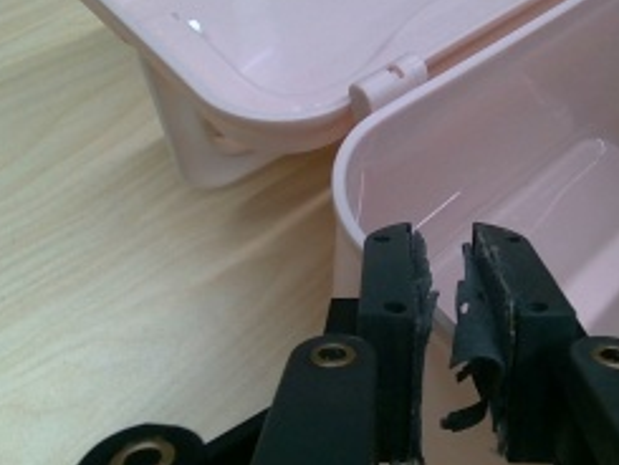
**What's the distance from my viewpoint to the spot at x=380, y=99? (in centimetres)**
13.3 centimetres

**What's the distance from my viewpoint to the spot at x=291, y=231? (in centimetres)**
26.1 centimetres

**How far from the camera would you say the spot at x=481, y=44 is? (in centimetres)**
16.5 centimetres

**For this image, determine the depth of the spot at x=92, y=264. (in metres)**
0.252 metres

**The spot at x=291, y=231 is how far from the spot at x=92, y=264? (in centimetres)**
8.6 centimetres

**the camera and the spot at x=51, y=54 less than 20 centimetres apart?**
No

